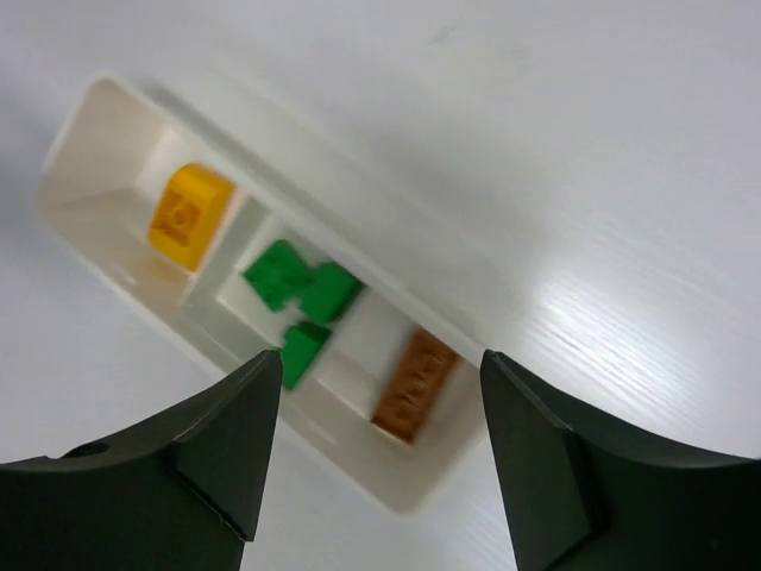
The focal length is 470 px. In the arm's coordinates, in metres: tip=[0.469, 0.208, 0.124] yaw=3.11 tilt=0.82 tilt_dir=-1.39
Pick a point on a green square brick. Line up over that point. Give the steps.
Green square brick: pixel (304, 338)
Going straight down, the gripper lands at: (418, 325)
Error right in the image ≈ -0.067 m
Error up in the image ≈ -0.011 m
Image right, in the arm's axes = (cos(yaw), sin(yaw)) = (cos(3.11), sin(3.11)) = (-1.000, 0.032)
Image up, in the arm's axes = (-sin(yaw), cos(yaw)) = (-0.032, -1.000)
Move = error right · image right + error up · image up = -0.067 · (-1.000, 0.032) + (-0.011) · (-0.032, -1.000) = (0.067, 0.009) m
New position = tip + move = (0.469, 0.208) + (0.067, 0.009) = (0.536, 0.217) m
Distance to move = √(0.067² + 0.009²) = 0.068 m
Lined up before moving (within 0.02 m)? 0.068 ≥ 0.02, so no
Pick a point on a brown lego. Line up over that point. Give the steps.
Brown lego: pixel (426, 363)
Going straight down, the gripper lands at: (418, 325)
Error right in the image ≈ -0.002 m
Error up in the image ≈ -0.028 m
Image right, in the arm's axes = (cos(yaw), sin(yaw)) = (cos(3.11), sin(3.11)) = (-1.000, 0.032)
Image up, in the arm's axes = (-sin(yaw), cos(yaw)) = (-0.032, -1.000)
Move = error right · image right + error up · image up = -0.002 · (-1.000, 0.032) + (-0.028) · (-0.032, -1.000) = (0.003, 0.028) m
New position = tip + move = (0.469, 0.208) + (0.003, 0.028) = (0.472, 0.236) m
Distance to move = √(0.003² + 0.028²) = 0.028 m
Lined up before moving (within 0.02 m)? 0.028 ≥ 0.02, so no
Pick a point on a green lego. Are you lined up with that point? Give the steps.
Green lego: pixel (278, 274)
Going straight down, the gripper lands at: (418, 325)
Error right in the image ≈ -0.086 m
Error up in the image ≈ 0.024 m
Image right, in the arm's axes = (cos(yaw), sin(yaw)) = (cos(3.11), sin(3.11)) = (-1.000, 0.032)
Image up, in the arm's axes = (-sin(yaw), cos(yaw)) = (-0.032, -1.000)
Move = error right · image right + error up · image up = -0.086 · (-1.000, 0.032) + 0.024 · (-0.032, -1.000) = (0.085, -0.027) m
New position = tip + move = (0.469, 0.208) + (0.085, -0.027) = (0.554, 0.181) m
Distance to move = √(0.085² + (-0.027)²) = 0.089 m
Lined up (within 0.02 m)? 0.089 ≥ 0.02, so no
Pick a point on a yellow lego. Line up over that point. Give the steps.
Yellow lego: pixel (188, 213)
Going straight down, the gripper lands at: (418, 325)
Error right in the image ≈ -0.145 m
Error up in the image ≈ 0.061 m
Image right, in the arm's axes = (cos(yaw), sin(yaw)) = (cos(3.11), sin(3.11)) = (-1.000, 0.032)
Image up, in the arm's axes = (-sin(yaw), cos(yaw)) = (-0.032, -1.000)
Move = error right · image right + error up · image up = -0.145 · (-1.000, 0.032) + 0.061 · (-0.032, -1.000) = (0.143, -0.066) m
New position = tip + move = (0.469, 0.208) + (0.143, -0.066) = (0.612, 0.142) m
Distance to move = √(0.143² + (-0.066)²) = 0.157 m
Lined up before moving (within 0.02 m)? 0.157 ≥ 0.02, so no
